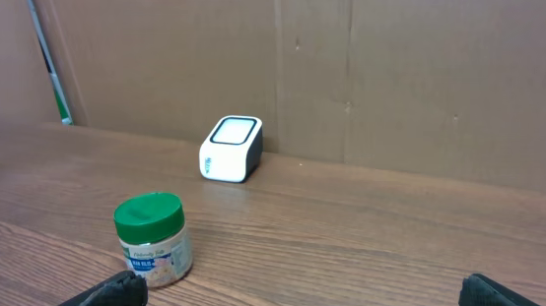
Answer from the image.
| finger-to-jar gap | 0.274 m. |
